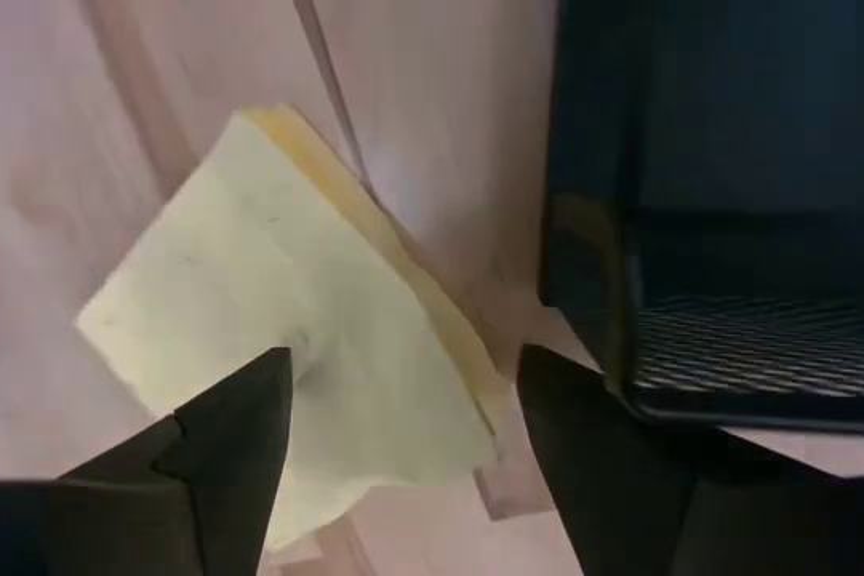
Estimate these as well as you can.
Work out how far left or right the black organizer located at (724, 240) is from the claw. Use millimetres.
right by 56 millimetres

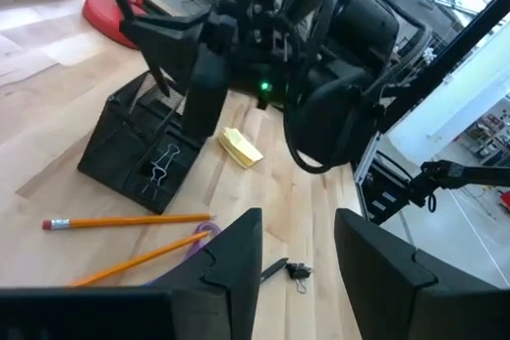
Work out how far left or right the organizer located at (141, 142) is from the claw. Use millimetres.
left by 160 millimetres

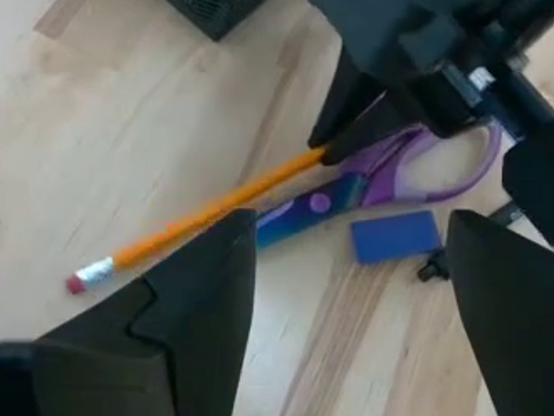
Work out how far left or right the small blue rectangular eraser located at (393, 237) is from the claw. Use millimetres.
right by 33 millimetres

